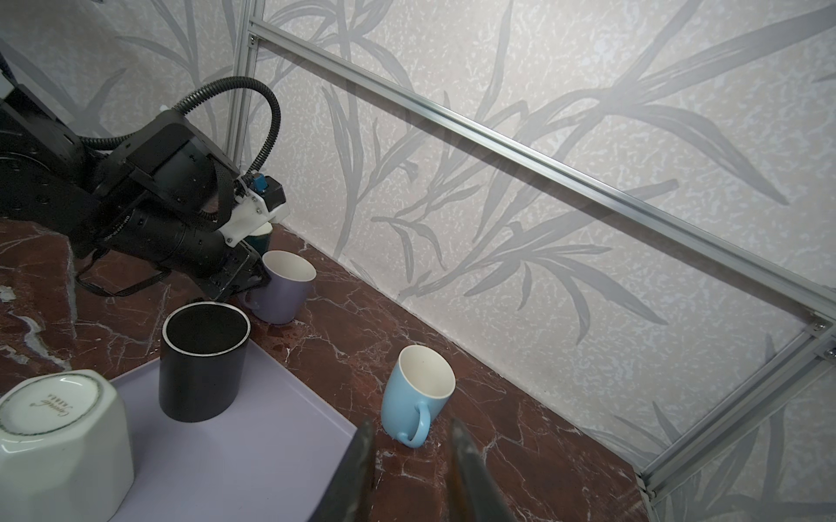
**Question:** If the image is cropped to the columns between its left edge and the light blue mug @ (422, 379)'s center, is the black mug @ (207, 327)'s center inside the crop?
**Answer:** yes

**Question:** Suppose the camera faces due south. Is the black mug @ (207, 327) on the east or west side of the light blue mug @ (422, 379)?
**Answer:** east

